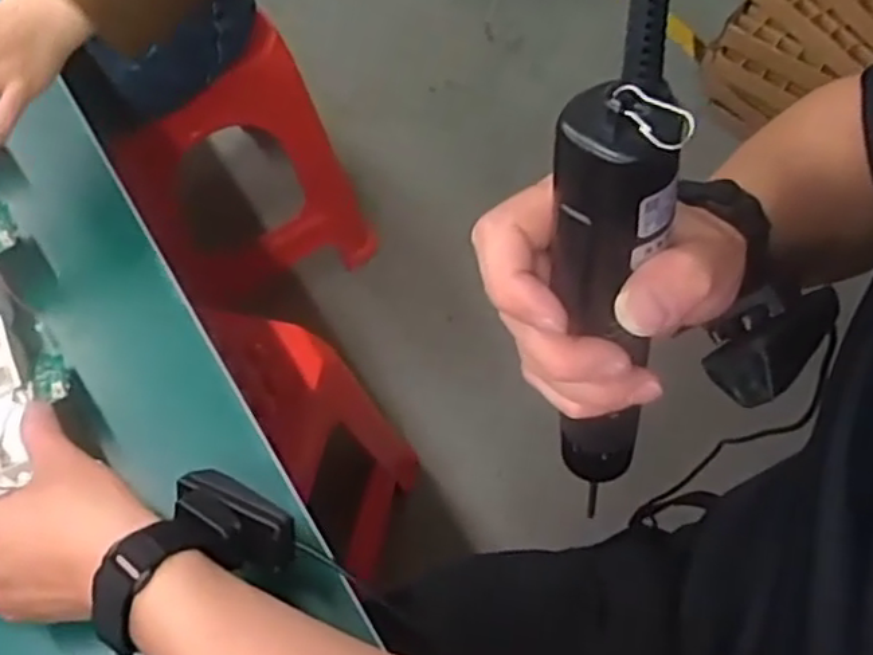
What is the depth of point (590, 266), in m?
0.298
